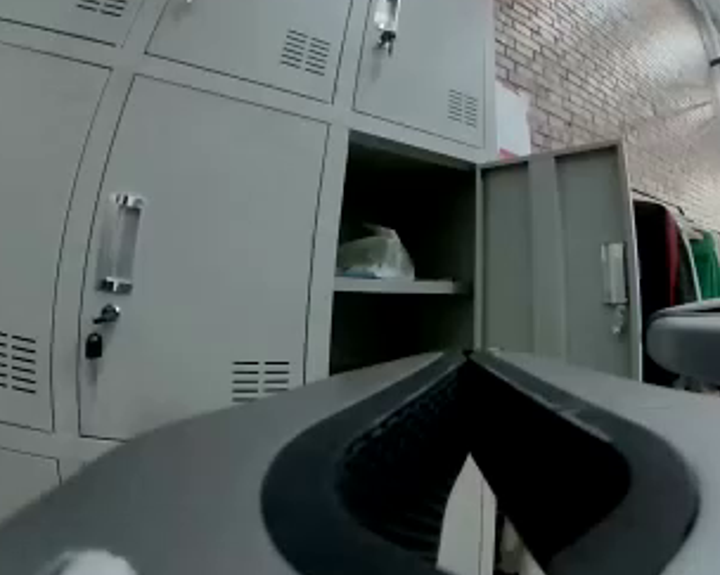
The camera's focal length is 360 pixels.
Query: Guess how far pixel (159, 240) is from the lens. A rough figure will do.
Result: 400mm
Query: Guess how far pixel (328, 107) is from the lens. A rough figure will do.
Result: 465mm
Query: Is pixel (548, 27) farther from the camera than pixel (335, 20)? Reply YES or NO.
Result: YES
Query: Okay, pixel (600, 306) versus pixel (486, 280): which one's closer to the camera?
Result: pixel (600, 306)
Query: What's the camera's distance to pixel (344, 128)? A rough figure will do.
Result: 476mm
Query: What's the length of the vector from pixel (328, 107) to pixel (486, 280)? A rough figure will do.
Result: 372mm
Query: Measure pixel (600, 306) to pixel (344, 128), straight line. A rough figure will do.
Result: 445mm
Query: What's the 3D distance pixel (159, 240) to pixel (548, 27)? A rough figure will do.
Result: 1801mm
